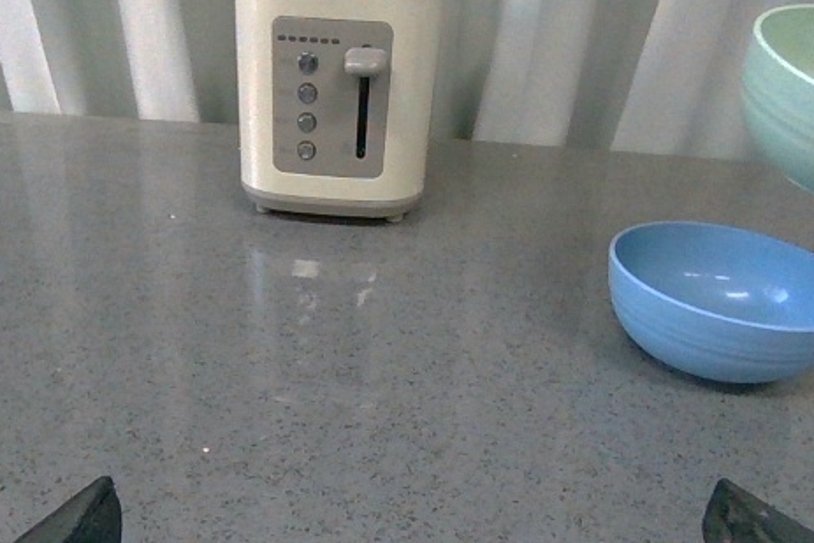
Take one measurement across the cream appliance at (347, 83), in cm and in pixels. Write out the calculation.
Real size ≈ 14.2 cm
Opposite edges: (238, 76), (431, 89)
Size in pixels = √((431 - 238)² + (89 - 76)²) = 193 px
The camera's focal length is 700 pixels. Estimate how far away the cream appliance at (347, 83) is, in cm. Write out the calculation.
Distance from the camera = focal length · real size / size in pixels = 700 · 14.2 / 193 = 51.5 cm
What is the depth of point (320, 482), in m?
0.32
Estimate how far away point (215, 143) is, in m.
0.78
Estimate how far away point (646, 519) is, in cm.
30.3
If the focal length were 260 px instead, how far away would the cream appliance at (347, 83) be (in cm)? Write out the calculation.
Distance from the camera = focal length · real size / size in pixels = 260 · 14.2 / 193 = 19.1 cm
